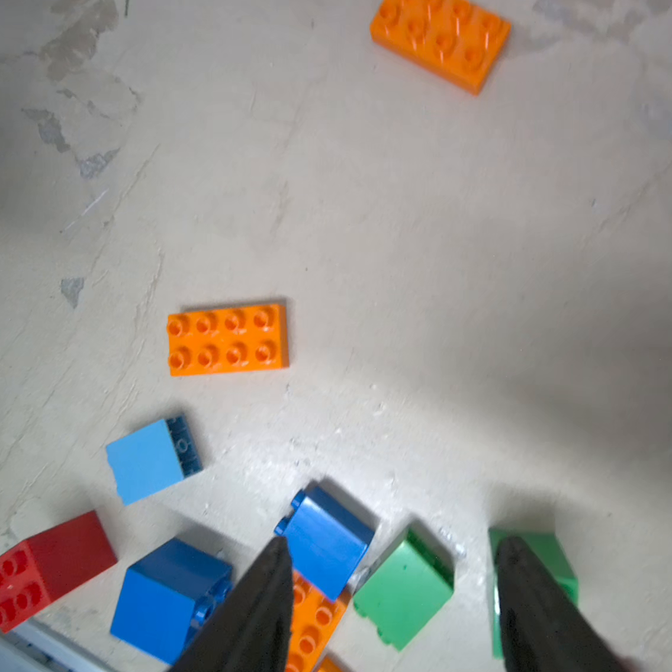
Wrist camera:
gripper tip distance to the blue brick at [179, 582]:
0.15 m
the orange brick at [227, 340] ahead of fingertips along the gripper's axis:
0.13 m
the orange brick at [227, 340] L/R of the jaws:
left
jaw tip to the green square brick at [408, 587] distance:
0.11 m
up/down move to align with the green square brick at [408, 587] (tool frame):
down 0.09 m
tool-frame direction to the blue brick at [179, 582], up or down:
down
